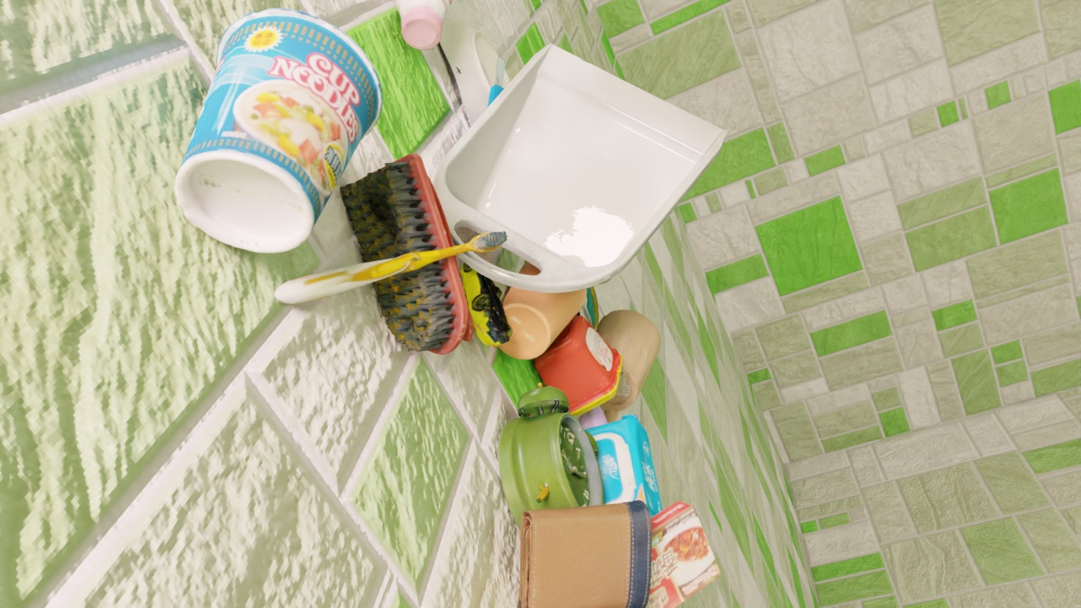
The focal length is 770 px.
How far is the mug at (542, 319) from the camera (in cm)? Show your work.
Opposite edges: (502, 302), (586, 302)
Physical span across the line of sight ~ 8.4 cm
Span in the image = 586 - 502 = 84 px
Depth = focal length * physical span / span in the image = 770 * 8.4 / 84 = 77.0 cm
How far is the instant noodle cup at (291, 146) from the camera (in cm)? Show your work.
Opposite edges: (316, 16), (240, 249)
Physical span across the line of sight ~ 13.6 cm
Span in the image = sqrt((316 - 240)**2 + (249 - 16)**2) = 245 px
Depth = focal length * physical span / span in the image = 770 * 13.6 / 245 = 42.7 cm
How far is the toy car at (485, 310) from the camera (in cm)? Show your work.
Opposite edges: (466, 264), (489, 345)
Physical span across the line of sight ~ 7.7 cm
Span in the image = sqrt((489 - 466)**2 + (345 - 264)**2) = 84 px
Depth = focal length * physical span / span in the image = 770 * 7.7 / 84 = 70.6 cm
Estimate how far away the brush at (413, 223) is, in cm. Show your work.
Opposite edges: (379, 169), (445, 354)
Physical span across the line of sight ~ 14.6 cm
Span in the image = sqrt((445 - 379)**2 + (354 - 169)**2) = 196 px
Depth = focal length * physical span / span in the image = 770 * 14.6 / 196 = 57.4 cm
